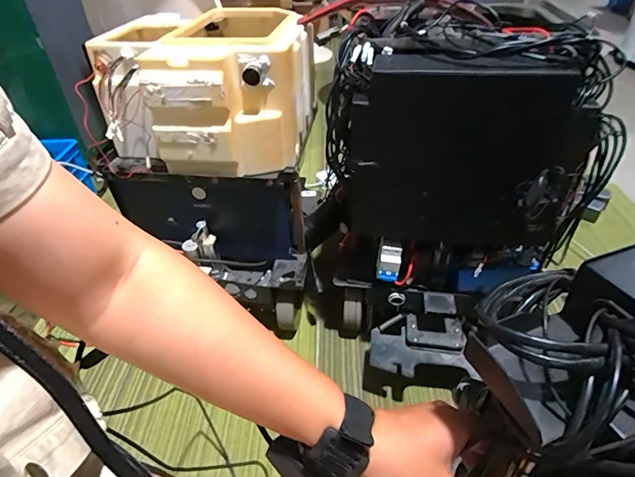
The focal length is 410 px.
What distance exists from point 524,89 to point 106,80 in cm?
67.8

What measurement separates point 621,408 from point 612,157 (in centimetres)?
49.0

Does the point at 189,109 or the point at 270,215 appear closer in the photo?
the point at 189,109

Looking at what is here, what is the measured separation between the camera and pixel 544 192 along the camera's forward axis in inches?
23.49

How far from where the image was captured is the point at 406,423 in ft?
0.932

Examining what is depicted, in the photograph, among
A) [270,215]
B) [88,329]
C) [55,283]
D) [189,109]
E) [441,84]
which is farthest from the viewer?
[270,215]

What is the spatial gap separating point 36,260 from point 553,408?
28.9 cm

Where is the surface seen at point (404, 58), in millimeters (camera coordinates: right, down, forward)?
(121, -250, 573)

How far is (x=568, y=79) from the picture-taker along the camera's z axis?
519mm

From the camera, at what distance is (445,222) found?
692 millimetres

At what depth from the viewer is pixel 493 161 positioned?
0.618 meters

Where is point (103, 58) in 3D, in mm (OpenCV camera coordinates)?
(-380, -319, 727)

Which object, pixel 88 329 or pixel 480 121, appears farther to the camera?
pixel 480 121

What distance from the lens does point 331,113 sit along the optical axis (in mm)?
643

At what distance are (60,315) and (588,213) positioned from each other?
135.9cm

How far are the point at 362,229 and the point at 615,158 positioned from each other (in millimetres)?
398

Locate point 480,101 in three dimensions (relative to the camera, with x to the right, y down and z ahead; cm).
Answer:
(22.1, -18.5, 55.6)

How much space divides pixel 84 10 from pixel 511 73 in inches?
44.45

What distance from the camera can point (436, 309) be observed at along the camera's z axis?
0.766m

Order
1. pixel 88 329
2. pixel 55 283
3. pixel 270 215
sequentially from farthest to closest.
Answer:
pixel 270 215 > pixel 88 329 > pixel 55 283

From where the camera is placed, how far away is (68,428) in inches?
10.42

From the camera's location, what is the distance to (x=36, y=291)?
230mm

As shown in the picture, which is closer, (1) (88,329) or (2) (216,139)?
(1) (88,329)
